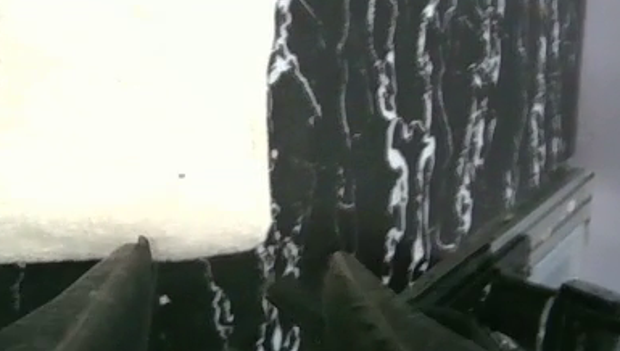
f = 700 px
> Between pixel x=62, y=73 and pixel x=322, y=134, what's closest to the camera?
pixel x=62, y=73
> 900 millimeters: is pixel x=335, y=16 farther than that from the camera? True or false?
False
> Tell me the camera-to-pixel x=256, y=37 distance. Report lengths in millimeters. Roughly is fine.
321
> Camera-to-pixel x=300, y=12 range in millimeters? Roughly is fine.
370
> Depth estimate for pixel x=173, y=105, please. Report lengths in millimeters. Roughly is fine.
283
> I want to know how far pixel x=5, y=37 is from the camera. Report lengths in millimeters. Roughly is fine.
214
